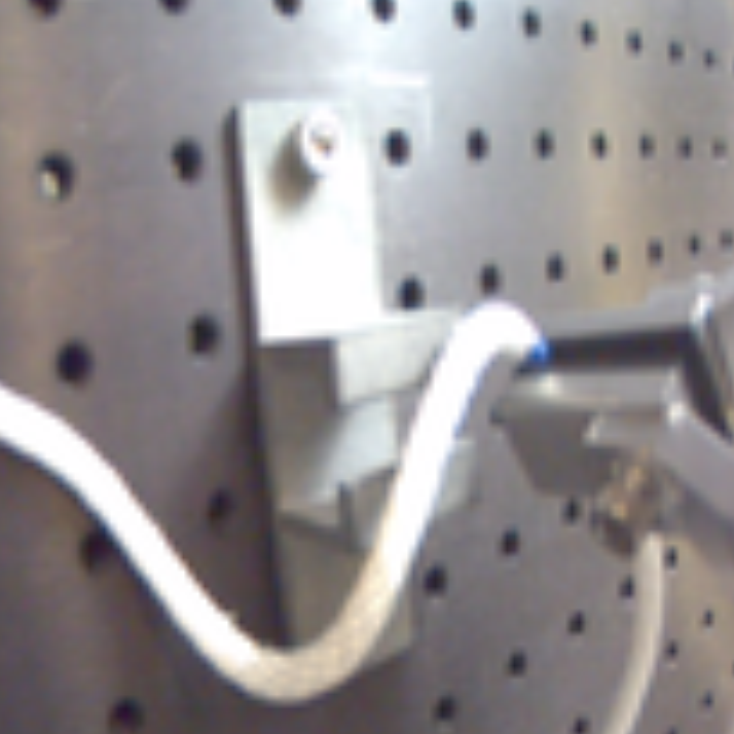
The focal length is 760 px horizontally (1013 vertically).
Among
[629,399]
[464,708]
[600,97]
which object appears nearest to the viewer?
[629,399]

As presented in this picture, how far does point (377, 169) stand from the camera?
16.1cm

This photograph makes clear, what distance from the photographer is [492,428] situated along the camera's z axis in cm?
18.1

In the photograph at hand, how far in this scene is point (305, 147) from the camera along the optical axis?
140mm

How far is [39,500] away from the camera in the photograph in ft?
0.390

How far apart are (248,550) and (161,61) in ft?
0.234

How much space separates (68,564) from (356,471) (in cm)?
5.9

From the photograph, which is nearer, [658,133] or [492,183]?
[492,183]

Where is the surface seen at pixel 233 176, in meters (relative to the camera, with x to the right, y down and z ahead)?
(-0.025, -0.027, 0.141)

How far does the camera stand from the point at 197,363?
13.7 cm

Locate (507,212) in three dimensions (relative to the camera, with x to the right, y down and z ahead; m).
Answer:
(0.035, -0.029, 0.184)

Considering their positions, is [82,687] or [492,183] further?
[492,183]

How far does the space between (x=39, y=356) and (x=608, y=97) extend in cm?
16.6

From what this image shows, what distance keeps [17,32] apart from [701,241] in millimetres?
216

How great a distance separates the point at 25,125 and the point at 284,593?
0.081 meters

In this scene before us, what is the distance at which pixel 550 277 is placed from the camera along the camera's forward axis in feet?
0.661

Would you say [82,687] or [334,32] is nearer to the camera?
[82,687]

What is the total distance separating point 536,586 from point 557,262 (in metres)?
0.065

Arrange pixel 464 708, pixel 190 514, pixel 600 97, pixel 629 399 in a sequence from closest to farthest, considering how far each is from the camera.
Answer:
pixel 629 399 < pixel 190 514 < pixel 464 708 < pixel 600 97

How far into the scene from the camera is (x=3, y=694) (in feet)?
0.375

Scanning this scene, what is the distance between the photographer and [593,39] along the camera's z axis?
20.8 centimetres

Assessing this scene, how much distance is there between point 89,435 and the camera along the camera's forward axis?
0.125m

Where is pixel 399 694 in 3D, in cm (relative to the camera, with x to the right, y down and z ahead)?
(0.7, 5.5, 16.4)
